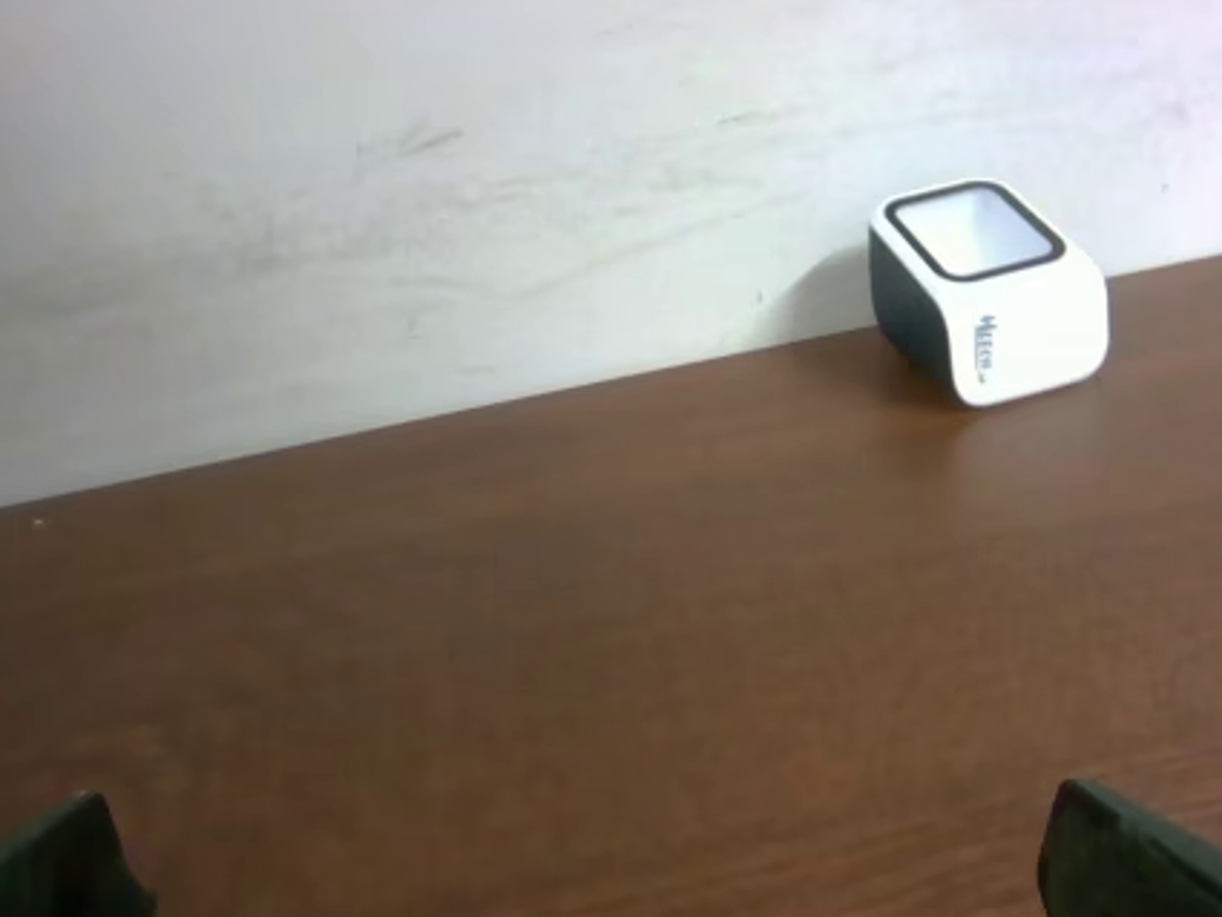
[INFO] distance camera to the scanner: 19 in
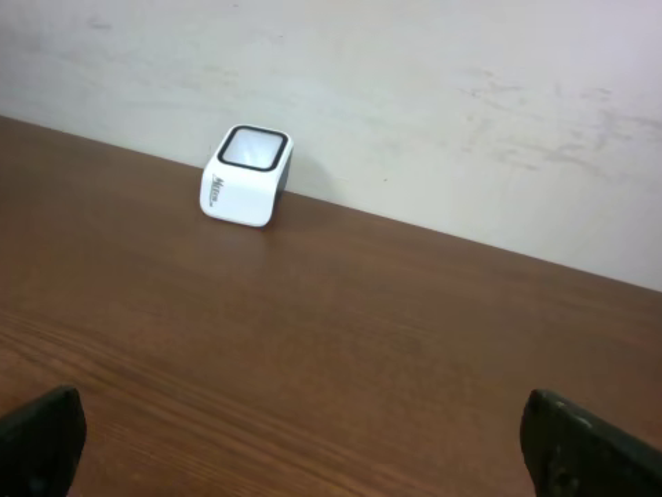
[INFO] distance camera to the scanner: 21 in
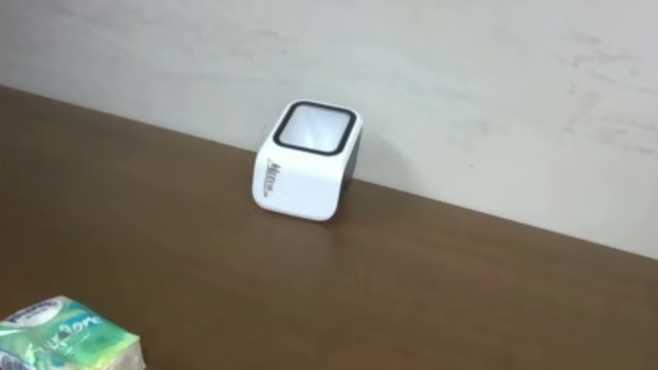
[INFO] distance camera to the packet: 12 in
